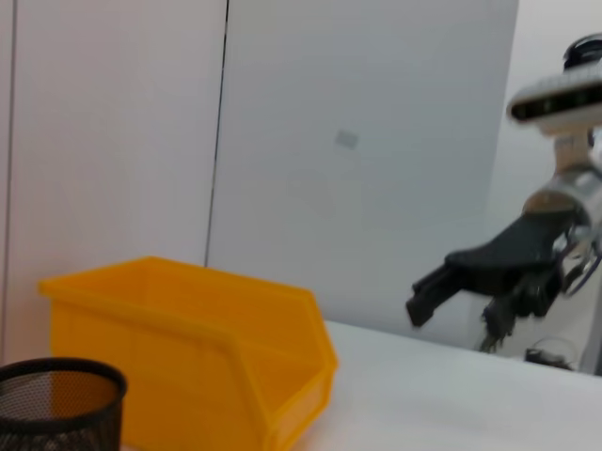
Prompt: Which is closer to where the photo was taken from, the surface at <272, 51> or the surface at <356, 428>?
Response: the surface at <356, 428>

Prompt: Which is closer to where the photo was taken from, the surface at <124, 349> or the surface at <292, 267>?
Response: the surface at <124, 349>

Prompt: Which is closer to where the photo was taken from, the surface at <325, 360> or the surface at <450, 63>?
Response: the surface at <325, 360>

